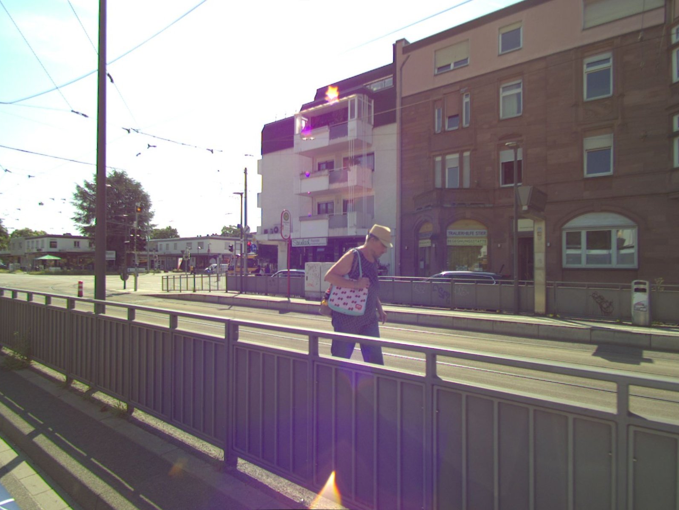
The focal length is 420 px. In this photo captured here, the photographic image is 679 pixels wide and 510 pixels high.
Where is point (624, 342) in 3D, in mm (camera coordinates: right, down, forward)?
(5781, 1724, 9126)

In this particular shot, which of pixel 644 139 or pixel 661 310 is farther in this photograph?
pixel 644 139

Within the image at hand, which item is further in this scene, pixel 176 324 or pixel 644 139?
pixel 644 139

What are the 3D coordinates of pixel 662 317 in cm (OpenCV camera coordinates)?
(755, 141, 1059)

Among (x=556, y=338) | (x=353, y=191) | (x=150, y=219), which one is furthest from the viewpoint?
(x=150, y=219)

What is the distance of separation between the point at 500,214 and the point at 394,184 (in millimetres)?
6541

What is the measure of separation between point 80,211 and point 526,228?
7288 centimetres

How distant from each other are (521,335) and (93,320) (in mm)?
9797

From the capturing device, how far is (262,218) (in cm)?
3303

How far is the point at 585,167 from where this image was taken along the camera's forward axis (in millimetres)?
20385

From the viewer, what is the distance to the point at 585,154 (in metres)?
20.4

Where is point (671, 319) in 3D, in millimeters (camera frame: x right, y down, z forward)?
(7688, 1459, 10492)

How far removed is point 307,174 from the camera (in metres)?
27.8

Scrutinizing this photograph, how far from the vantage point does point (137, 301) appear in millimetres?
18664

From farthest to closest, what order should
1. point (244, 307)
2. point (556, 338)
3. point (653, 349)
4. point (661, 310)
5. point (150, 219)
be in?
point (150, 219) > point (244, 307) > point (661, 310) > point (556, 338) > point (653, 349)

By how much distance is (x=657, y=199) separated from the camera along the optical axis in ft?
61.1

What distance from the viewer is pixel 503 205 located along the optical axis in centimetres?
2216

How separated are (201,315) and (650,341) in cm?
1150

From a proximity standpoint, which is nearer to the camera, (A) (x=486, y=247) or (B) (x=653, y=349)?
(B) (x=653, y=349)

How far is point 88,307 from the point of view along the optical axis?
1542 centimetres

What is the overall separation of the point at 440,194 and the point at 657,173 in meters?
8.83

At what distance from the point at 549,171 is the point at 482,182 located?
3144 mm

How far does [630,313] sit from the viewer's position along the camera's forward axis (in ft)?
35.9
